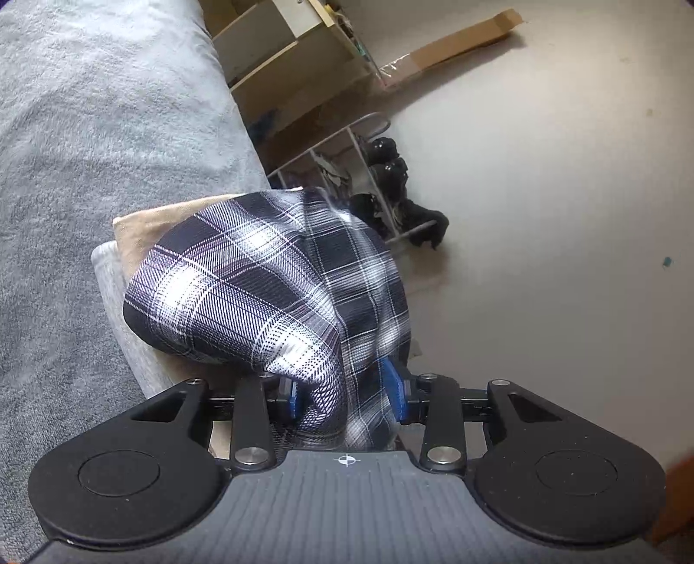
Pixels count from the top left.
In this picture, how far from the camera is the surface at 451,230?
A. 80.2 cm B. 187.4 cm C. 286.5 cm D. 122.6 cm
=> D.
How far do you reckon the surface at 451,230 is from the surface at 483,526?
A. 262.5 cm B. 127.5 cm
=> B.
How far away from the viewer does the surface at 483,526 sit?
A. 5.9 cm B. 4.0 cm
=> B.
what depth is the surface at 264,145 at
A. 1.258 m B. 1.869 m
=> A.
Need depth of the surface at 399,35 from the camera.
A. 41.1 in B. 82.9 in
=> A.
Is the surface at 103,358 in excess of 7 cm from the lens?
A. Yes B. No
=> A.
